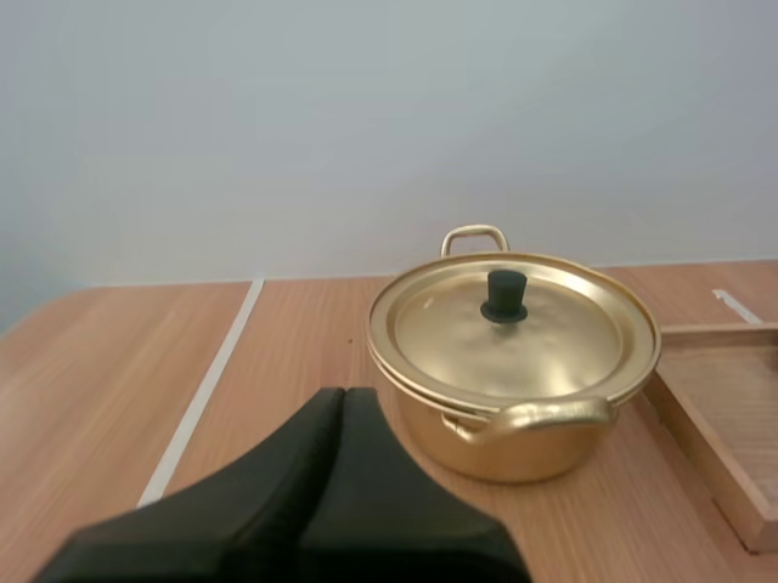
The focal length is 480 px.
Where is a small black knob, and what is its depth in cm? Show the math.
Position in the image: (505, 295)
Edges: (503, 269), (503, 322)
Size in pixels = 322 - 269 = 53 px
True size: about 3.1 cm
Distance = focal length * true size / size in pixels = 480 * 3.1 / 53 = 28.1 cm
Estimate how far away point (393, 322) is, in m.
0.293
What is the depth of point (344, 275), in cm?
50.2
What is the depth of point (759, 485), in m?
0.249
